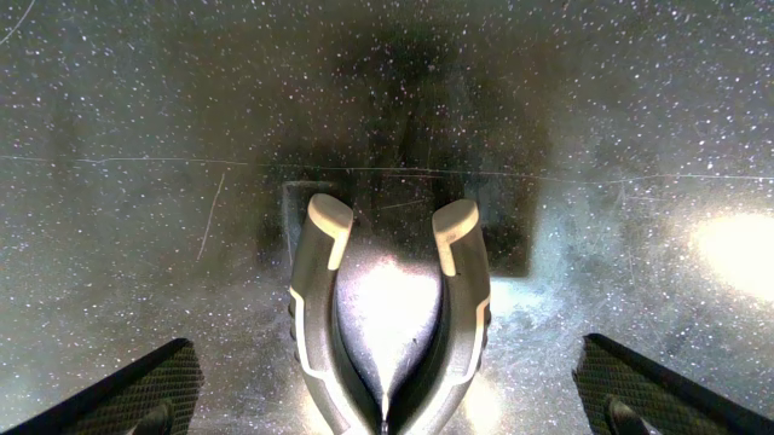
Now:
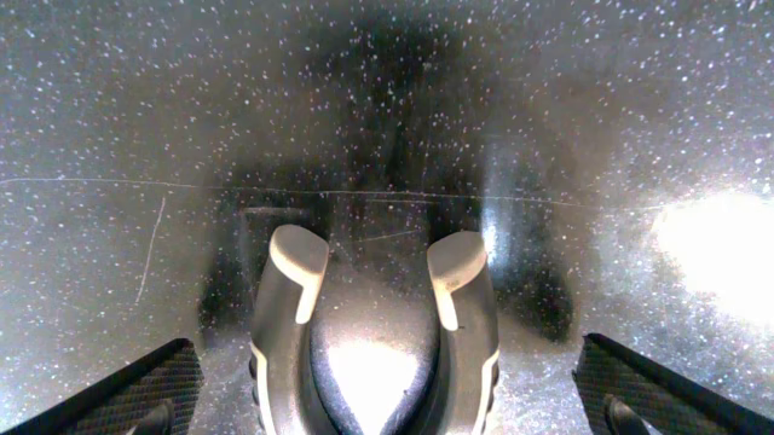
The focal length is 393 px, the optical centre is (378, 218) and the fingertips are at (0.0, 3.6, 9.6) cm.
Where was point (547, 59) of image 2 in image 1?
[526, 62]
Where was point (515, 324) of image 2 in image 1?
[505, 279]
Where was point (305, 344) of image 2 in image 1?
[334, 291]
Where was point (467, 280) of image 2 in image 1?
[463, 234]
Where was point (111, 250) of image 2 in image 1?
[180, 216]
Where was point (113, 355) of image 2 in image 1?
[176, 305]
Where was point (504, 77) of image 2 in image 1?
[493, 76]
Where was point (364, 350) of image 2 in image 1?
[382, 299]
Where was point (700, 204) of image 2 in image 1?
[656, 179]
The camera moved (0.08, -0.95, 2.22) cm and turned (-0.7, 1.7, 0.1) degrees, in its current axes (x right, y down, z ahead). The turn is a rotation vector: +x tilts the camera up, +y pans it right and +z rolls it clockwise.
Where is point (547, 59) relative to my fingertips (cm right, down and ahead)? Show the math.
Same point in image 1: (526, 62)
Lens distortion: small
With the camera's turn undone = (526, 62) rotated by (0.7, -1.7, -0.1) degrees = (513, 58)
Shift in x = 513 − 547 = -34 px
Pixels from centre = 513 − 378 = 135 px
Depth = (focal length × move right − pixels from centre × move ahead) ÷ shift = (393 × 0.08 − 135 × 2.22) ÷ (-34) = (31.44 − 299.7) ÷ (-34) = -268.26 ÷ (-34) = 7.9 cm
Right of the camera = (x − centre x) × depth ÷ focal length = (547 − 378) × 7.9 ÷ 393 = 3.4 cm
Down from the camera = (y − centre y) × depth ÷ focal length = (59 − 218) × 7.9 ÷ 393 = -3.2 cm
Offset = (right, down, depth) − fingertips = (3.4, -3.2, 7.9) − (0.0, 3.6, 9.6) = (3.4, -6.8, -1.7) cm
Between the fingers? no
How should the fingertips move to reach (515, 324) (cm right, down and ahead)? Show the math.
Same point in image 1: (505, 279)
Lens distortion: small
With the camera's turn undone = (505, 279) rotated by (0.7, -1.7, -0.1) degrees = (492, 273)
Shift in y = 273 − 324 = -51 px
Pixels from centre = 273 − 218 = 55 px
Depth = (focal length × move down − pixels from centre × move ahead) ÷ shift = (393 × (-0.95) − 55 × 2.22) ÷ (-51) = (-373.35 − 122.1) ÷ (-51) = -495.45 ÷ (-51) = 9.7 cm
Right of the camera = (x − centre x) × depth ÷ focal length = (515 − 378) × 9.7 ÷ 393 = 3.4 cm
Down from the camera = (y − centre y) × depth ÷ focal length = (324 − 218) × 9.7 ÷ 393 = 2.6 cm
Offset = (right, down, depth) − fingertips = (3.4, 2.6, 9.7) − (0.0, 3.6, 9.6) = (3.4, -1.0, 0.1) cm
Between the fingers? maybe
